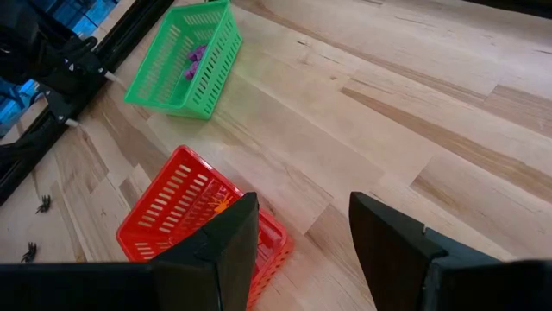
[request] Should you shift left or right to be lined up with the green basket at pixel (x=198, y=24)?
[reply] Left!
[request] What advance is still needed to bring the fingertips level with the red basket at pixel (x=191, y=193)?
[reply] 17.6 centimetres from the fingertips.
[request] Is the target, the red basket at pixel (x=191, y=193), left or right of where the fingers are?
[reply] My answer: left.
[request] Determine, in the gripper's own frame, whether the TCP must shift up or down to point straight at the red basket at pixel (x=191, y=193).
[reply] In the end effector's frame, the vertical direction toward the red basket at pixel (x=191, y=193) is down.
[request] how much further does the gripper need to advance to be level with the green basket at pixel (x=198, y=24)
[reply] That'd be 32.6 centimetres.
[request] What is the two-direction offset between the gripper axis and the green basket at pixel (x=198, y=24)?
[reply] The gripper should go 12.5 centimetres to the left and 8.9 centimetres up.
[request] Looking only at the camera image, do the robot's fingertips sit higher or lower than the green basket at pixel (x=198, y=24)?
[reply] In the camera image, the robot's fingertips appear lower than the green basket at pixel (x=198, y=24).
